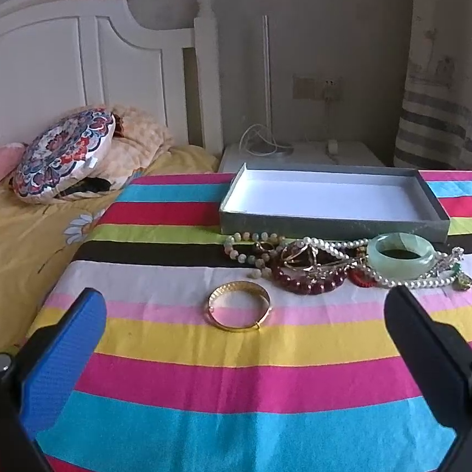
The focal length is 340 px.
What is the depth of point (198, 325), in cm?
28.9
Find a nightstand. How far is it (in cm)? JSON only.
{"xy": [308, 153], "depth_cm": 110.4}
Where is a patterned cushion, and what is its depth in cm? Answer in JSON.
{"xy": [71, 148], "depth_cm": 83.0}
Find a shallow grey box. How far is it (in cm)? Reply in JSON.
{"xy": [300, 200], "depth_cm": 49.3}
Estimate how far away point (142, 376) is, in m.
0.237
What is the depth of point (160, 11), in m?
1.042
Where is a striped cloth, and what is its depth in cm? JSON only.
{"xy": [300, 433], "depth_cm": 18.9}
